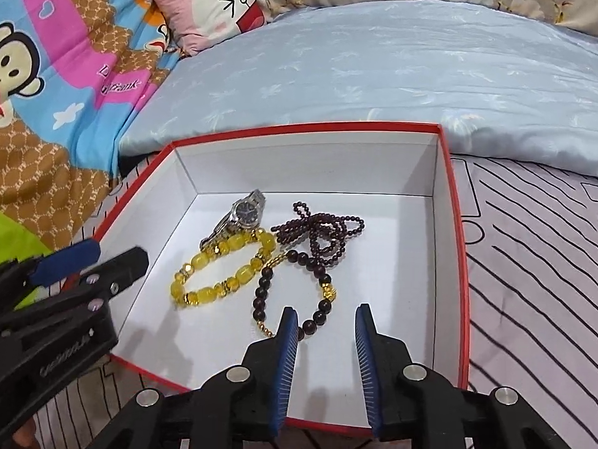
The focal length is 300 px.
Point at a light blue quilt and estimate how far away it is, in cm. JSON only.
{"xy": [513, 86], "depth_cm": 29.7}
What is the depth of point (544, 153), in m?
0.223
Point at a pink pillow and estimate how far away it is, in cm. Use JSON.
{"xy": [206, 5], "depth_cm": 59.3}
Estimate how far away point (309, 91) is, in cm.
32.1
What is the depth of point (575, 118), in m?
0.244
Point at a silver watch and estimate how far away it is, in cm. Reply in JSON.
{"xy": [244, 214], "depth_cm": 23.0}
